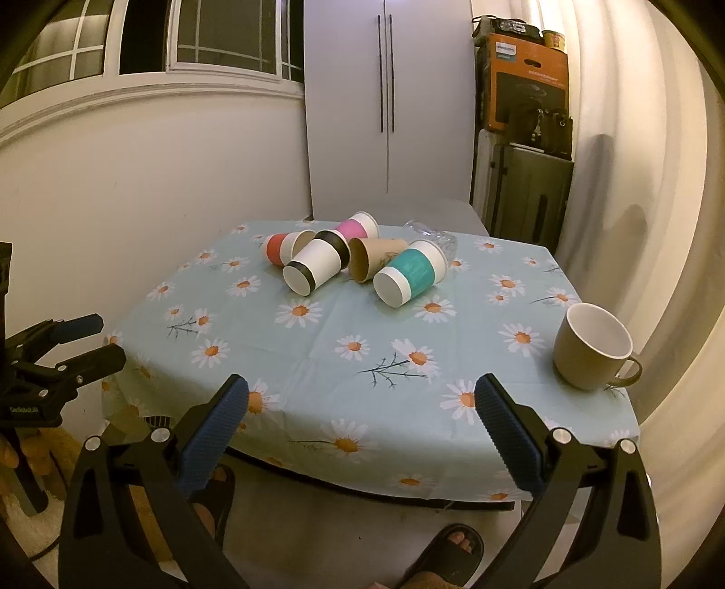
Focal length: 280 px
Can you estimate how wide the teal-banded paper cup at 421,267 actually is?
A. 0.122 meters
B. 0.060 meters
C. 0.042 meters
D. 0.085 meters
B
What distance is the teal-banded paper cup at 421,267 from the camera at?
A. 0.133 meters
B. 0.219 meters
C. 0.595 meters
D. 0.361 meters
D
